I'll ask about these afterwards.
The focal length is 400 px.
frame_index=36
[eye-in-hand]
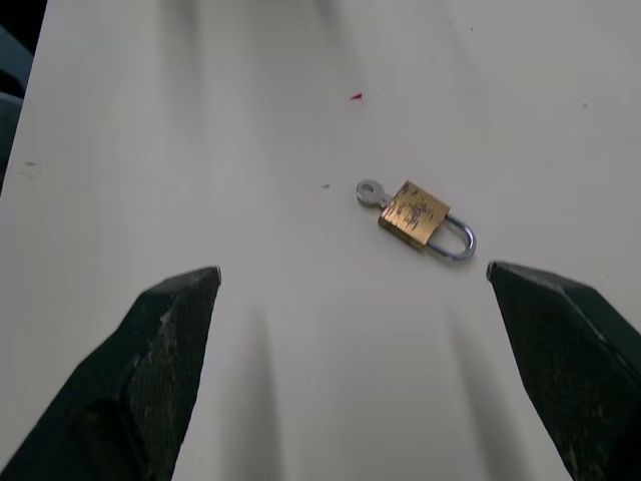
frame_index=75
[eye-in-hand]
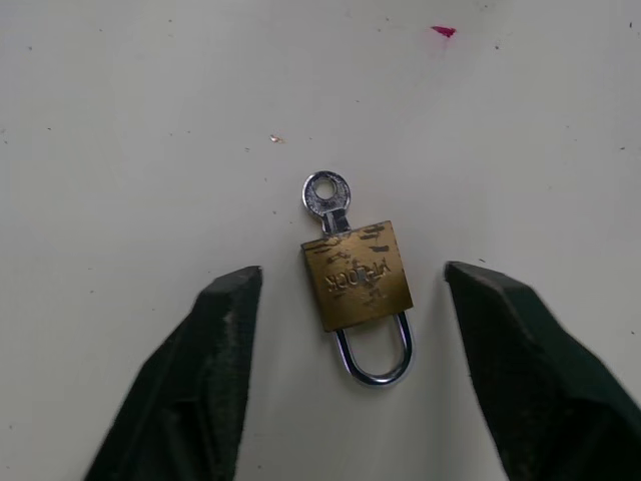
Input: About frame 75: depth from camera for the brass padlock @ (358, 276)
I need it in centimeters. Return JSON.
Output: {"answer_cm": 10.2}
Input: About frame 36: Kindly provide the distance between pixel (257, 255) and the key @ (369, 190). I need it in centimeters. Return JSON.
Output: {"answer_cm": 5.8}
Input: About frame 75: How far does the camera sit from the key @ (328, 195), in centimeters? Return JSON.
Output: {"answer_cm": 11.1}
